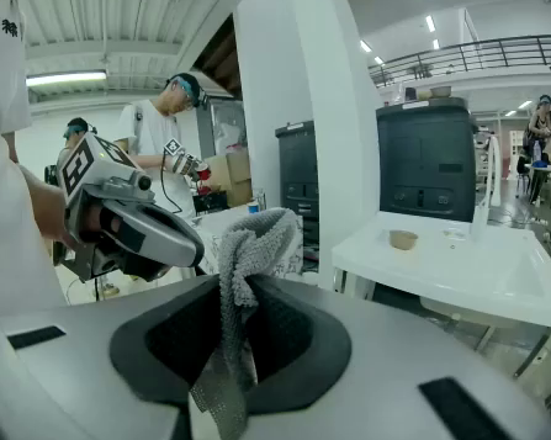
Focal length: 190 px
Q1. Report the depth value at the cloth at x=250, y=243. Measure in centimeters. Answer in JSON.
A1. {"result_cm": 10.4}

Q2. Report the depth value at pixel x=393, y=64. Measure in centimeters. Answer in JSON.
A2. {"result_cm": 307.5}

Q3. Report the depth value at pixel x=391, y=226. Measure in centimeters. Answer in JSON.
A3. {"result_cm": 79.1}

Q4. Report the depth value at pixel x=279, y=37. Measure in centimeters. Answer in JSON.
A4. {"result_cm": 117.3}

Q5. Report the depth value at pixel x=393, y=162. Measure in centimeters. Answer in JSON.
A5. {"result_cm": 95.8}

